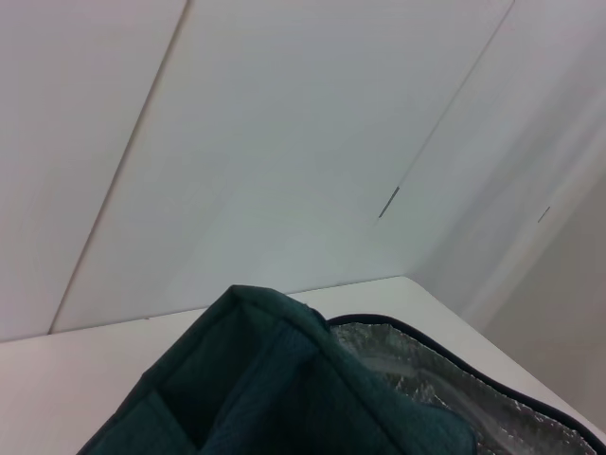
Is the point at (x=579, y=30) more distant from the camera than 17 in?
yes
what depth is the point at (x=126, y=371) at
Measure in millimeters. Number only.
411
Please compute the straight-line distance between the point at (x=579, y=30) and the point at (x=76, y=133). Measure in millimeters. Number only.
689
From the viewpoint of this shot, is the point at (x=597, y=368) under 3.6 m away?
yes
